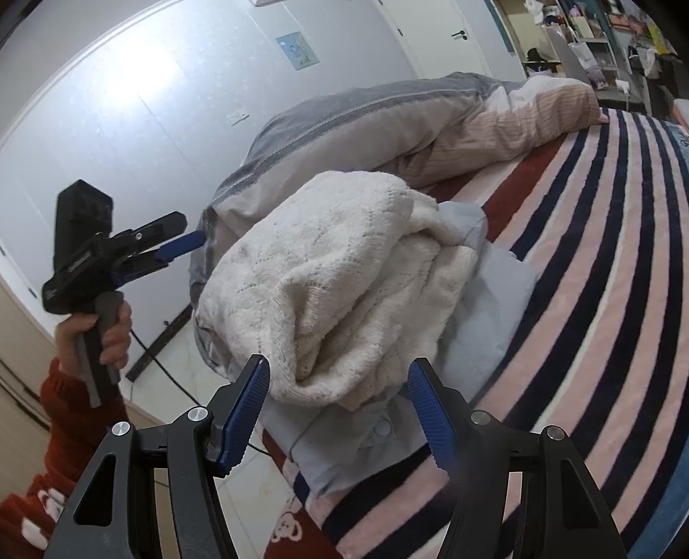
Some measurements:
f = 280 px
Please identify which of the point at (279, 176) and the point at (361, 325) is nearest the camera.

the point at (361, 325)

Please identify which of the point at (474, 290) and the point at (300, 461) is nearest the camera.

the point at (300, 461)

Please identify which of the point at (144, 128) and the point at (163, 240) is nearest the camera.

the point at (163, 240)

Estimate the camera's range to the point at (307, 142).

approximately 0.402 m

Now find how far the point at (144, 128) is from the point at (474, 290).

approximately 2.321 m

